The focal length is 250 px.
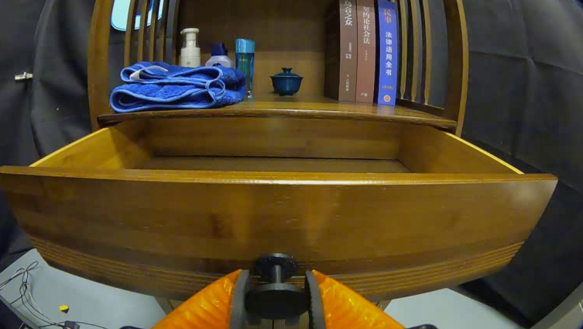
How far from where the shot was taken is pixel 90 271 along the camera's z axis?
0.139 meters

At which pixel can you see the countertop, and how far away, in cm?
[313,110], 31.0 cm

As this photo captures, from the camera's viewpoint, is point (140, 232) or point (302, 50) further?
point (302, 50)

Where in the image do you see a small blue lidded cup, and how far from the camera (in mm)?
[286,81], 507 mm

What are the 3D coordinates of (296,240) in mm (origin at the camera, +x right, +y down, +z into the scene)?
(3, 50, 141)

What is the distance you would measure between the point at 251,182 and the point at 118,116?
0.944 feet

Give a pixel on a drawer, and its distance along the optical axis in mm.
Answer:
[274,215], 133 mm

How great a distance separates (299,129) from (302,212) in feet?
0.980

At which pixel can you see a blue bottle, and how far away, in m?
[245,60], 0.469 m

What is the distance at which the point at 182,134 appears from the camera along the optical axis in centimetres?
41.0

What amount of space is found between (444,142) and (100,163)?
1.568 ft

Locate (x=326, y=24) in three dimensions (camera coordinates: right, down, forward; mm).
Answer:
(92, -405, 545)

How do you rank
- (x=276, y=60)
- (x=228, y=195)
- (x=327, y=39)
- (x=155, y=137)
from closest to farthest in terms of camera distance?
1. (x=228, y=195)
2. (x=155, y=137)
3. (x=327, y=39)
4. (x=276, y=60)

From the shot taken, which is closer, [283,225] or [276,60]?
[283,225]

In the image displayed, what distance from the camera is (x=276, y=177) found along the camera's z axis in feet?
0.431

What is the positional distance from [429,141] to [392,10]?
1.077 ft

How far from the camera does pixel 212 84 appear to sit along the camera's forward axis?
0.306 meters

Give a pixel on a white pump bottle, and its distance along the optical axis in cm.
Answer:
(190,48), 45.4 cm

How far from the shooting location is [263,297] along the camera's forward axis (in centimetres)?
11.1

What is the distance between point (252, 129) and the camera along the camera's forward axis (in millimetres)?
413

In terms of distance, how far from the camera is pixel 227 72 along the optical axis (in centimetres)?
33.1

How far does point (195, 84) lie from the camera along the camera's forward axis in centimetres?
30.4

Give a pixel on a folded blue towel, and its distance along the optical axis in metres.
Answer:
[177,88], 0.295 metres
